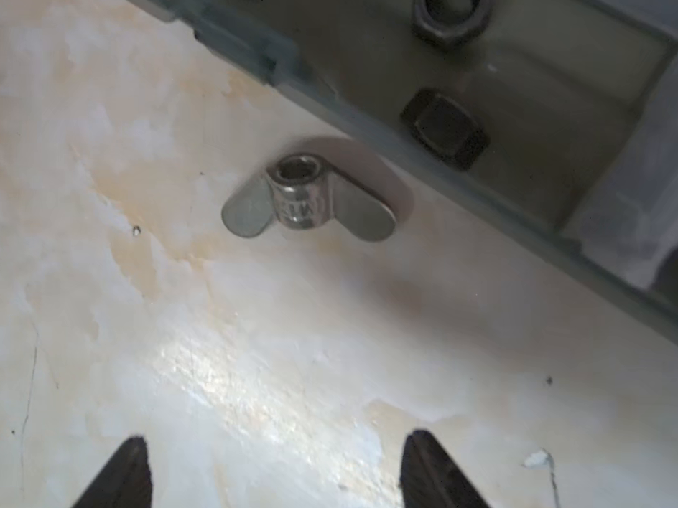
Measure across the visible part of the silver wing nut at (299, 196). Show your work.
Physical span ≈ 4.6 cm
Edge pixels: (233, 194), (382, 199)
Span in the image = √((382 − 233)² + (199 − 194)²) = 149 px
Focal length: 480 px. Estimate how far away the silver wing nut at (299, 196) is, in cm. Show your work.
Depth = focal length × physical span / span in the image = 480 × 4.6 / 149 = 14.8 cm
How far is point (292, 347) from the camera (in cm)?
15.9
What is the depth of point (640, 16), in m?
0.127
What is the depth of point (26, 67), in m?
0.190
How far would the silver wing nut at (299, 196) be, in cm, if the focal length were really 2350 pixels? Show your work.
Depth = focal length × physical span / span in the image = 2350 × 4.6 / 149 = 72.6 cm
